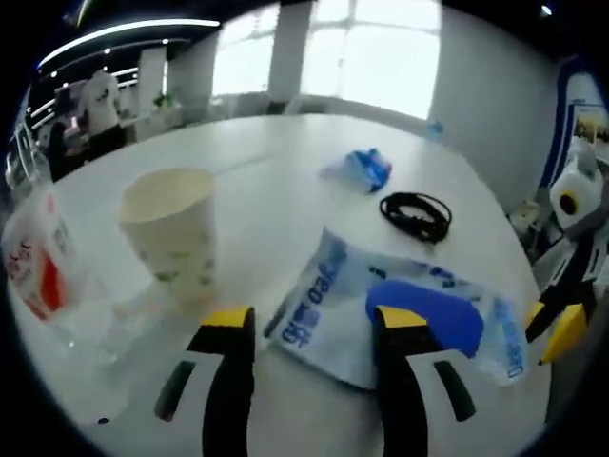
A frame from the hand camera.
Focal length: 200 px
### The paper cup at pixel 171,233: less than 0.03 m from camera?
no

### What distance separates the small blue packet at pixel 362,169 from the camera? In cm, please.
I'd say 30.3 cm.

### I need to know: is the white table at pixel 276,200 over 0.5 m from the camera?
no

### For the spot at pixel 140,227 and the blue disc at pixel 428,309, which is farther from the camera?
The blue disc at pixel 428,309 is further.

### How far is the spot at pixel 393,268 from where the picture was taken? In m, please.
Roughly 0.163 m.

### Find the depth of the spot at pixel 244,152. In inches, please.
Roughly 15.9 in from the viewpoint.

